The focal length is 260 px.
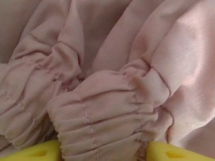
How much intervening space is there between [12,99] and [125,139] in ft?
0.126

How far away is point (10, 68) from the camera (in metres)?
0.091

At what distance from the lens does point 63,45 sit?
9.9 centimetres

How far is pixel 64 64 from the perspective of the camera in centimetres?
9.8

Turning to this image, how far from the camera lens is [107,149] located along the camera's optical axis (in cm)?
8.2

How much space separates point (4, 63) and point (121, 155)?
0.196ft

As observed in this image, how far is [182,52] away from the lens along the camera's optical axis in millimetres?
96

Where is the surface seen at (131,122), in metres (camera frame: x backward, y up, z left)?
(-0.086, -0.013, -0.008)

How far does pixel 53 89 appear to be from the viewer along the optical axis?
90mm

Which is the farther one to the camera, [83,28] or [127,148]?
[83,28]

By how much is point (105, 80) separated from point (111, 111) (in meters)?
0.011

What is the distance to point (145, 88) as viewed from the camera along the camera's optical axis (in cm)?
9.0

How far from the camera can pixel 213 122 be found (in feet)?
0.418

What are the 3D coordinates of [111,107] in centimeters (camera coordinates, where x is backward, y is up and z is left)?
(-8.4, -0.8, -0.1)

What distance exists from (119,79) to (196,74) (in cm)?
3.3

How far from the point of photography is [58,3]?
0.106m

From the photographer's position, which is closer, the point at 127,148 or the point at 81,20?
the point at 127,148

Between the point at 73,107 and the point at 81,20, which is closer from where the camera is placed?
the point at 73,107

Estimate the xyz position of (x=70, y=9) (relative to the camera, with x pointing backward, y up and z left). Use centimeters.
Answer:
(-10.5, 2.9, 1.5)

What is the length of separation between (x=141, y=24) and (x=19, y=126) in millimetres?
63

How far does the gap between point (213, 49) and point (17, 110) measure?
74 millimetres
